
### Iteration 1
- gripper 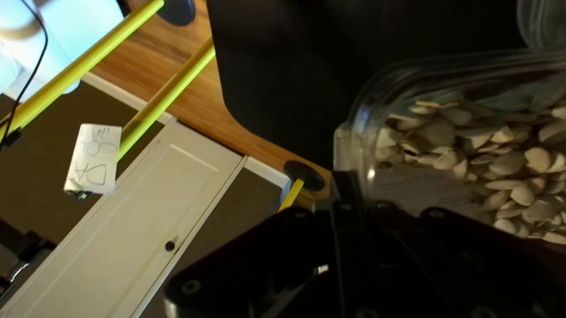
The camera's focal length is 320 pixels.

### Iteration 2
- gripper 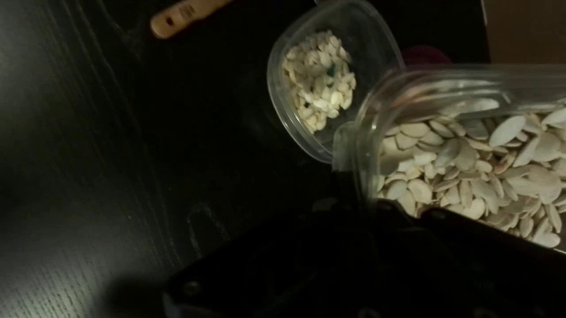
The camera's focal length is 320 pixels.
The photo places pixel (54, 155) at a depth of 1.0 ft.
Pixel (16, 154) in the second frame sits 1.0 ft from the camera.
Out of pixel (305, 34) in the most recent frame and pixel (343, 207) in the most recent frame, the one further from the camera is pixel (305, 34) in the most recent frame.
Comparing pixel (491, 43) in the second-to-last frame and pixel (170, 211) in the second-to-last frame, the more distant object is pixel (170, 211) in the second-to-last frame.
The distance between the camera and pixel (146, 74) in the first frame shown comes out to 12.5 ft.
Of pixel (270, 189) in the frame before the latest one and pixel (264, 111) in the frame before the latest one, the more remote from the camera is pixel (270, 189) in the frame before the latest one.
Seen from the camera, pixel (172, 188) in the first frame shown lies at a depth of 14.3 ft.
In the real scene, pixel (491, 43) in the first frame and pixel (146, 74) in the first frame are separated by 13.3 ft, point to point.
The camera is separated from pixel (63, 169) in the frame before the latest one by 13.5 ft.
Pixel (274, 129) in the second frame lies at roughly 1.3 ft from the camera.
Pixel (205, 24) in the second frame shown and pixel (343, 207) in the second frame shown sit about 1.0 ft from each other.
